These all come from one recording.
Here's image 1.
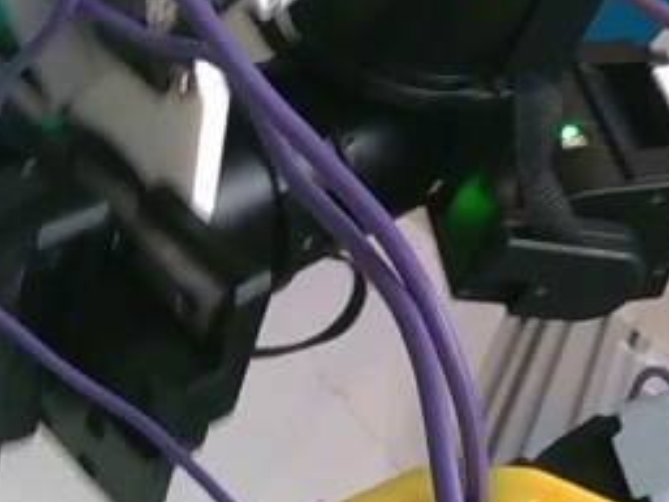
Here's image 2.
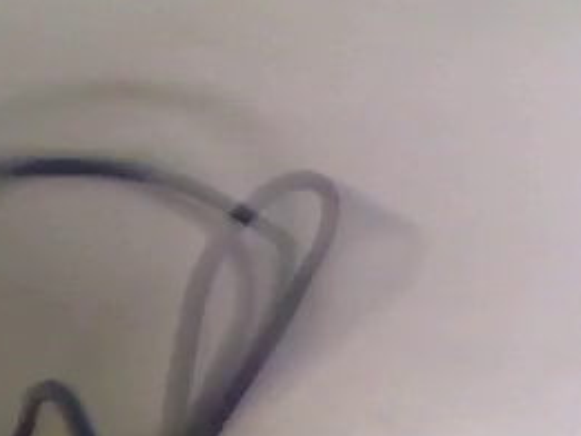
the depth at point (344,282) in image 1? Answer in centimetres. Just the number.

72.2

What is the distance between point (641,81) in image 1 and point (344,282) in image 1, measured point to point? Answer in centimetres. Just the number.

42.6

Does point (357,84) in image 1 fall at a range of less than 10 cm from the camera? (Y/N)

N.

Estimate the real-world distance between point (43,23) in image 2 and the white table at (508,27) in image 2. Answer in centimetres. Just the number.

5.4

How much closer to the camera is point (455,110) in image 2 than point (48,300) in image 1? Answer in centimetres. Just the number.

10.2

